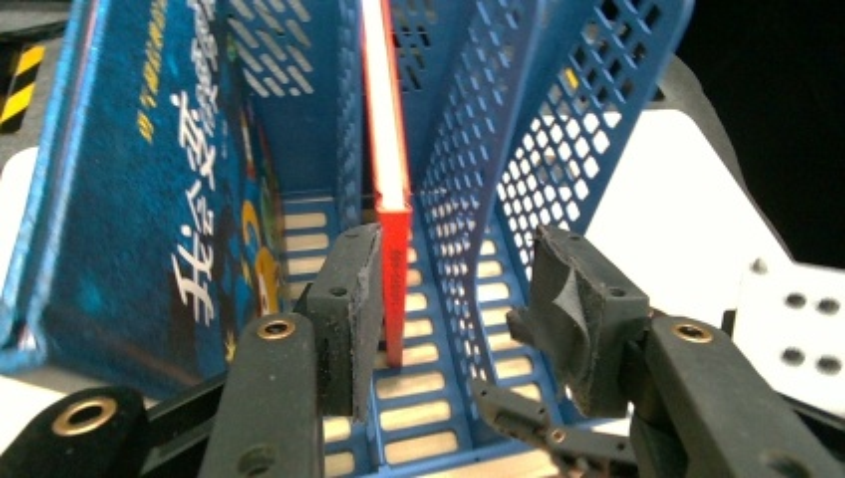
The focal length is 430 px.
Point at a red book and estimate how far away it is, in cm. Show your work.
Position in the image: (389, 158)
Edges: (373, 183), (406, 181)
Size in the image = √((406 - 373)² + (183 - 181)²) = 33 px
Real size ≈ 1.2 cm
Distance = focal length · real size / size in the image = 430 · 1.2 / 33 = 15.6 cm
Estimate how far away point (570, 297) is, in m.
0.08
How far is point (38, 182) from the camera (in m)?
0.07
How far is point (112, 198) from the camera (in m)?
0.09
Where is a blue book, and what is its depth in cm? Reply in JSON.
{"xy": [144, 273], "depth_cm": 10.3}
